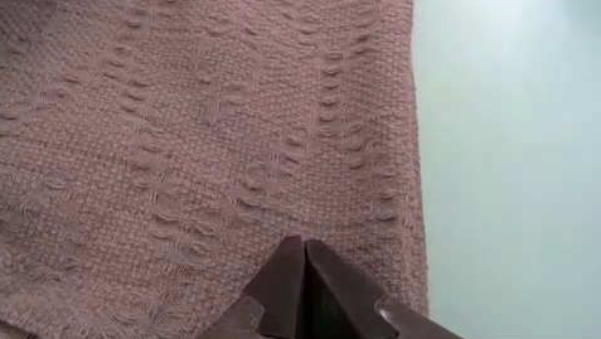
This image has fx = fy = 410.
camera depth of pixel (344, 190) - 5.0 inches
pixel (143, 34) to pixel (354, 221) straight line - 3.9 inches
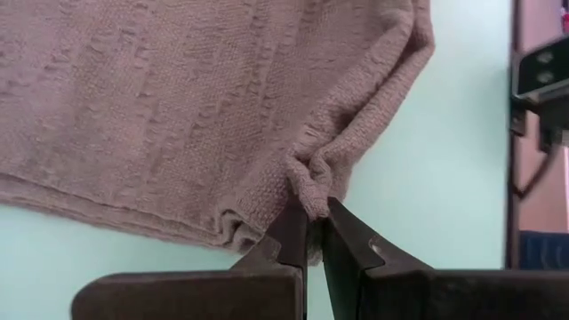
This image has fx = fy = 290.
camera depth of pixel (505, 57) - 10.3 inches
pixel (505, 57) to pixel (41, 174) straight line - 14.0 inches
